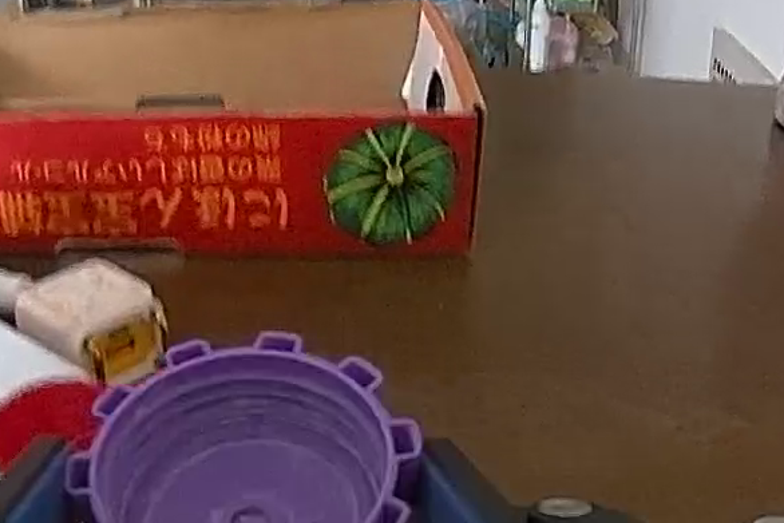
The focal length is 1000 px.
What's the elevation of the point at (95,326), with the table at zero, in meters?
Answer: 0.032
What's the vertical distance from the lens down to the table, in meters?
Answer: 0.214
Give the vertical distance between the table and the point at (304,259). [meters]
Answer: 0.000
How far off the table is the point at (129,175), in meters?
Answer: 0.042
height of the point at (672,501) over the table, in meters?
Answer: 0.000
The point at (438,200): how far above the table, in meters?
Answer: 0.029
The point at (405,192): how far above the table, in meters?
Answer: 0.033
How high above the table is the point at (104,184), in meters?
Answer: 0.038
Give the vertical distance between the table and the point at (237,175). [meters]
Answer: 0.041
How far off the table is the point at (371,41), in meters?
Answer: 0.040
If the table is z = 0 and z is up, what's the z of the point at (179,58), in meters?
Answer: 0.029
